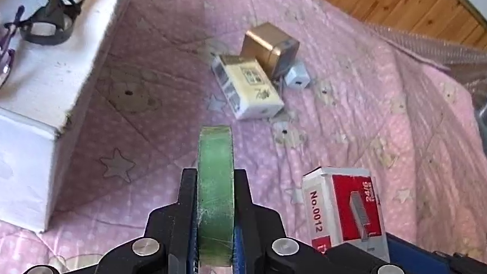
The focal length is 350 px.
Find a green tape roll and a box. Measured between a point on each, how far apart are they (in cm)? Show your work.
Green tape roll: pixel (216, 144), depth ≈ 10.4 cm
Box: pixel (341, 197), depth ≈ 13.4 cm
Gap across the image ≈ 6.1 cm
Depth gap = 13.4 − 10.4 = 3.0 cm
Distance = √(gap across the image² + depth gap²) = √(6.1² + 3.0²) = 6.8 cm
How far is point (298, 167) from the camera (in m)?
0.34
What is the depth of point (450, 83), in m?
0.75
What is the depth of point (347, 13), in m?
0.76
